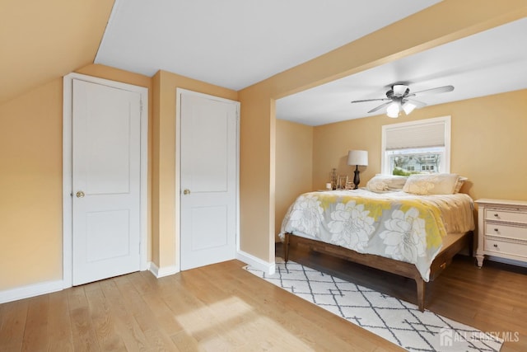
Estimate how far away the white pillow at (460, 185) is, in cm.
349.8
